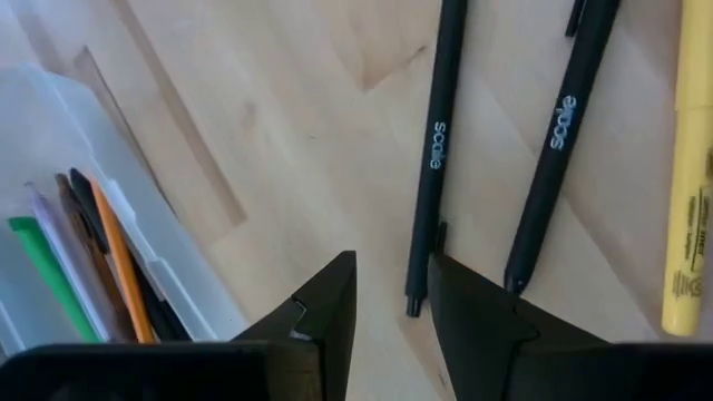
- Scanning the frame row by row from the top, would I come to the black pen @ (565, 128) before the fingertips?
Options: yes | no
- yes
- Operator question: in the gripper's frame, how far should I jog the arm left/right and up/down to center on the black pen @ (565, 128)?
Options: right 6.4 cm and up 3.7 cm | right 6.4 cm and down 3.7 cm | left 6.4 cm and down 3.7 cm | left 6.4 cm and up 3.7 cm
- right 6.4 cm and up 3.7 cm
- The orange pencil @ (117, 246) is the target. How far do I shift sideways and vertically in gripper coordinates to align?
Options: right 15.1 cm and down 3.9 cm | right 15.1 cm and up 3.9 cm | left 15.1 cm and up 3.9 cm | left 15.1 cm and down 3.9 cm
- left 15.1 cm and down 3.9 cm
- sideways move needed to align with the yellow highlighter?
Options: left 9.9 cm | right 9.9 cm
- right 9.9 cm
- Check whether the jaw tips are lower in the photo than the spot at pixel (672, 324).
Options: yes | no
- no
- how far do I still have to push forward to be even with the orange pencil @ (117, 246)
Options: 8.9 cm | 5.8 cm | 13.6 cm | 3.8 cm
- 8.9 cm
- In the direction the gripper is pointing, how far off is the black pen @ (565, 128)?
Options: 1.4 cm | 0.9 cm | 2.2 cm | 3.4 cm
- 3.4 cm
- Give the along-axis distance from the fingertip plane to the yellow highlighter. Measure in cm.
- 1.4 cm
